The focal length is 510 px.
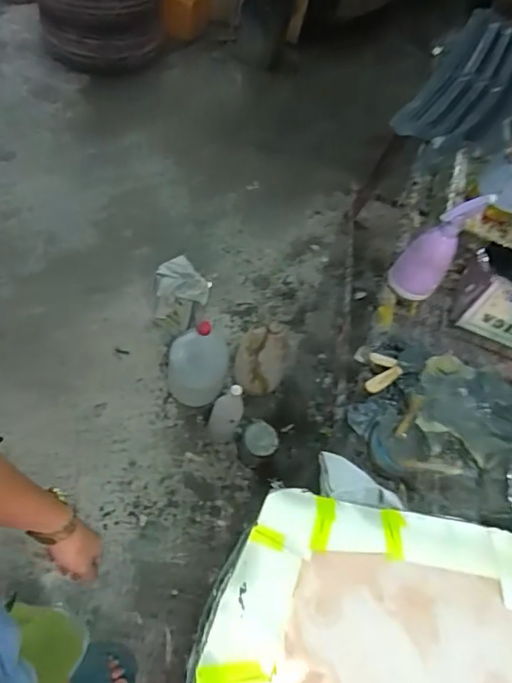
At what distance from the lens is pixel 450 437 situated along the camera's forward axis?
80.8cm

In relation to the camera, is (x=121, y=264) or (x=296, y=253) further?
(x=296, y=253)

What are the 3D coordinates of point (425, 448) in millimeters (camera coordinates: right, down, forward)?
(236, 149, 756)

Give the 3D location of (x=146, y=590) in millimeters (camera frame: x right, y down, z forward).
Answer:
(-271, 606, 1273)

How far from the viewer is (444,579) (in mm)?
528

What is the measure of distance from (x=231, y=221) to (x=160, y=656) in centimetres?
146.0

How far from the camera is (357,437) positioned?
31.60 inches

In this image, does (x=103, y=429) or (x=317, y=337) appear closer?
(x=103, y=429)

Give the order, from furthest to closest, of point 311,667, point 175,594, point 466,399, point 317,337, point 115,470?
point 317,337, point 115,470, point 175,594, point 466,399, point 311,667

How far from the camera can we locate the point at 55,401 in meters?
1.473

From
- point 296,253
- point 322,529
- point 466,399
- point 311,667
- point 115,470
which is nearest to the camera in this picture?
point 311,667

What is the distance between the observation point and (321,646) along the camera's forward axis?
1.552 ft

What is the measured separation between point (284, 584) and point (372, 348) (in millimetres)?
472

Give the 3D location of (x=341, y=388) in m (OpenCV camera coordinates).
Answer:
(0.150, 0.082, 0.941)

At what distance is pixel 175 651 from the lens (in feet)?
3.960

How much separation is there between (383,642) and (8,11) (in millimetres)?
2678

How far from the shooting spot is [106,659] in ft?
3.745

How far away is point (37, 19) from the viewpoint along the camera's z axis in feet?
7.022

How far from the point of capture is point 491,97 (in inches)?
51.92

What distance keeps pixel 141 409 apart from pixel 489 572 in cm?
113.7

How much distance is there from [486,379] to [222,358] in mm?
952

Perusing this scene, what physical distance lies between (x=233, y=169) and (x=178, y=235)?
441 millimetres

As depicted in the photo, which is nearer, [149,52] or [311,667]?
[311,667]
